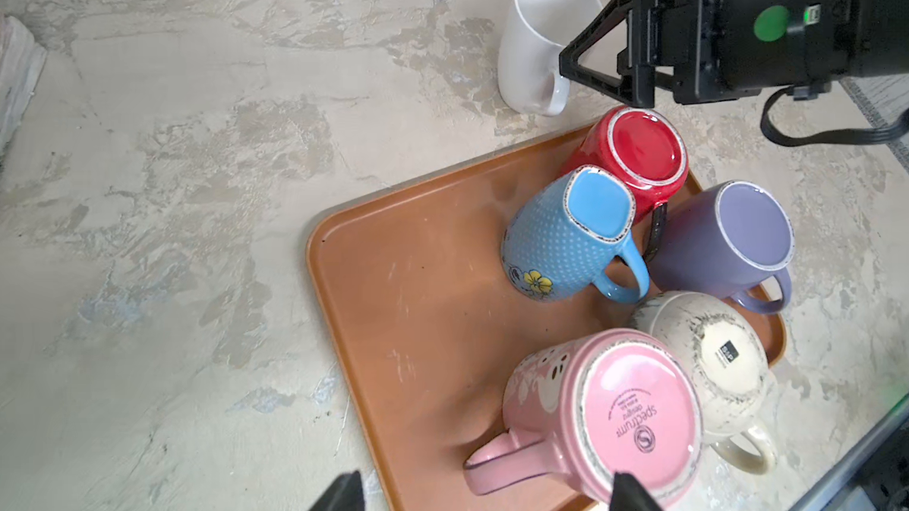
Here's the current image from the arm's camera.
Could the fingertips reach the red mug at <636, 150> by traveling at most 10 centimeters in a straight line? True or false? false
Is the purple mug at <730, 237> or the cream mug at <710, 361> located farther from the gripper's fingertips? the purple mug
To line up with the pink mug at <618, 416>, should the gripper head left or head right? right
